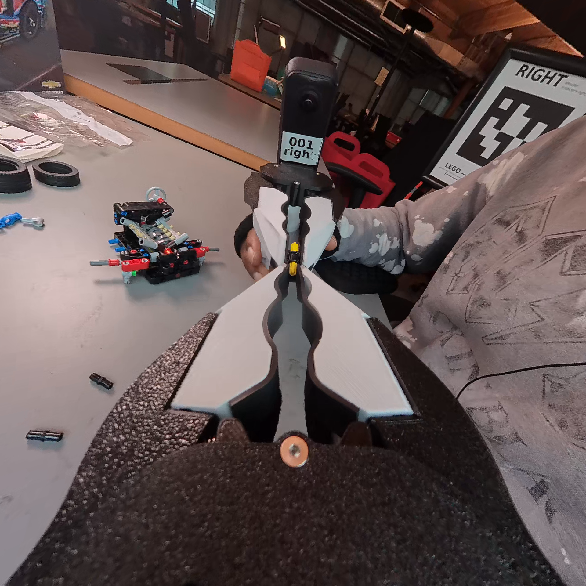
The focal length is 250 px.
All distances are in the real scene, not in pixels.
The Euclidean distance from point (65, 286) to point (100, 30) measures 4267 mm.
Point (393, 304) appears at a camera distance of 521 mm.
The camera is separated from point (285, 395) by 225 mm.
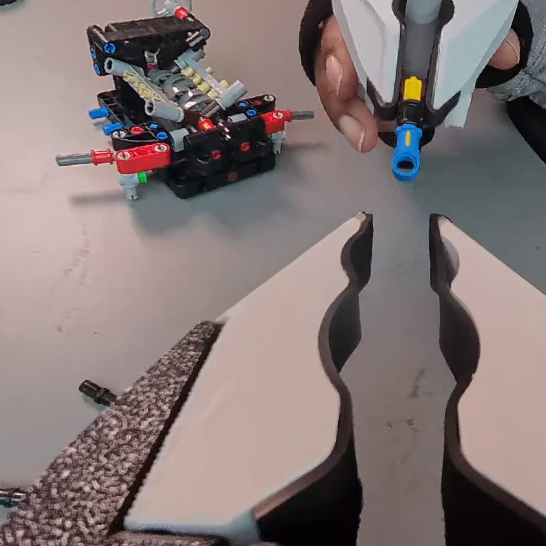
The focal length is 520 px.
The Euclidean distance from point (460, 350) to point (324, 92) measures 146 mm.
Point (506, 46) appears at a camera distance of 187 mm.
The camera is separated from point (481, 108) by 358 mm.
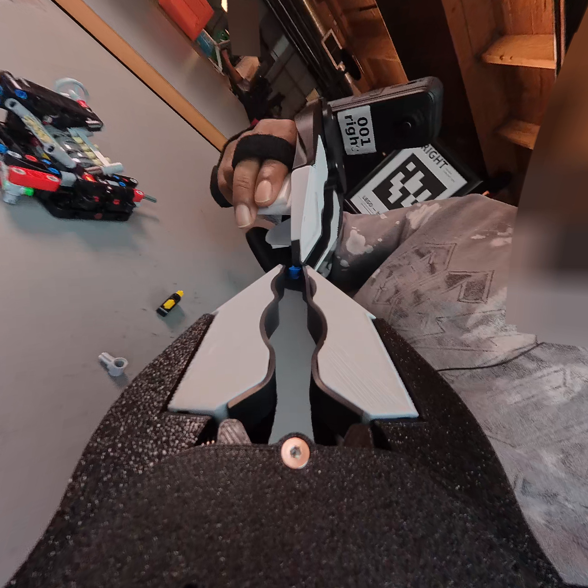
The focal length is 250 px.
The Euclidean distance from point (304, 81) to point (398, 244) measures 6130 mm.
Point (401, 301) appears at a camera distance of 312 mm.
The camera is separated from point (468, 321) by 253 mm.
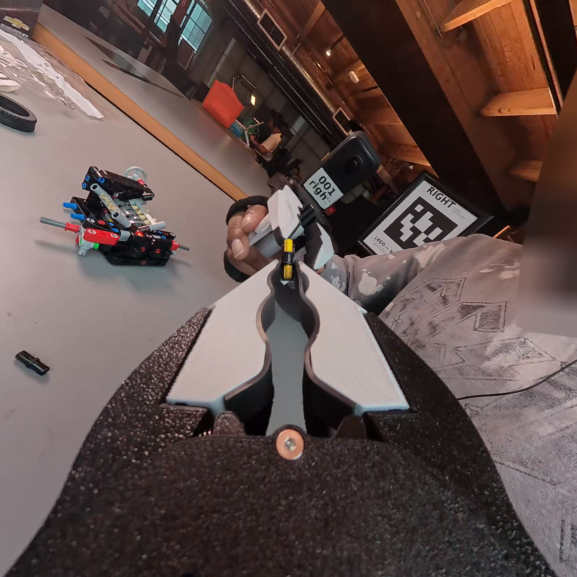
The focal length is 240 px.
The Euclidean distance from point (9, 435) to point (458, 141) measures 5044 mm.
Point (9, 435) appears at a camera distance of 110 mm.
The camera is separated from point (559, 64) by 2131 mm.
